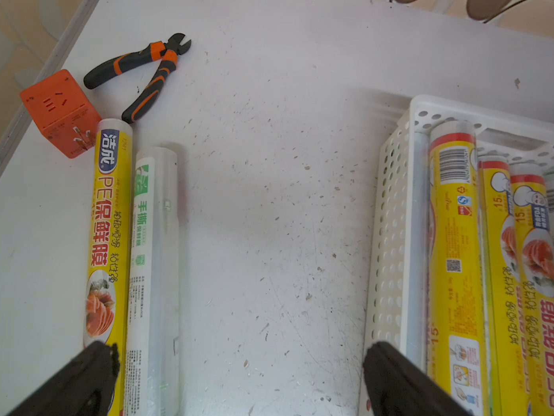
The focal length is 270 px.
Let me know the depth of the spot at pixel (531, 266). About 32.0 centimetres.
How far away from the viewer does the spot at pixel (552, 140) sit? About 32.8 centimetres.
does the camera sit more than 70 centimetres from the spot at pixel (553, 178) Nope.
camera to the spot at pixel (398, 160) distance pls About 31.9 centimetres.
I'd like to know the distance between the spot at pixel (552, 140) and the spot at pixel (517, 90). About 16.6 centimetres.
What is the depth value of the spot at pixel (80, 46)? About 35.4 centimetres.
Now find how far the spot at pixel (398, 160) is from the spot at pixel (74, 258). About 38.1 centimetres.
Which object has the greater depth, the spot at pixel (74, 258) or the spot at pixel (517, 90)? The spot at pixel (517, 90).
